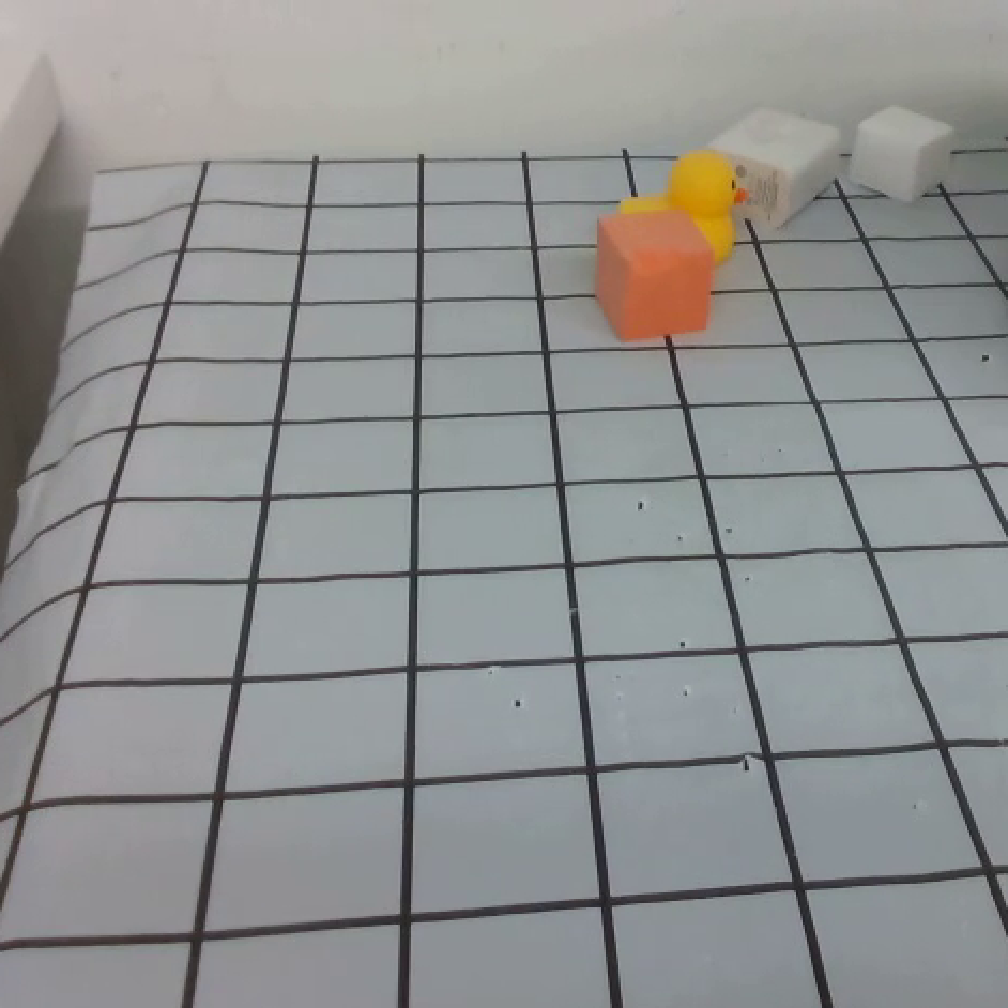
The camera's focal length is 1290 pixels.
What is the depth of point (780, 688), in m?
0.370
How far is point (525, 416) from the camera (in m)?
0.468
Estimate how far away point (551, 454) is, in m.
0.451
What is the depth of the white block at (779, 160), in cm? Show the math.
True size: about 4.8 cm
Endpoints: (744, 119), (812, 197)
Apparent size = sqrt((812 - 744)^2 + (197 - 119)^2) = 103 px
Distance = focal length * true size / apparent size = 1290 * 4.8 / 103 = 60.1 cm
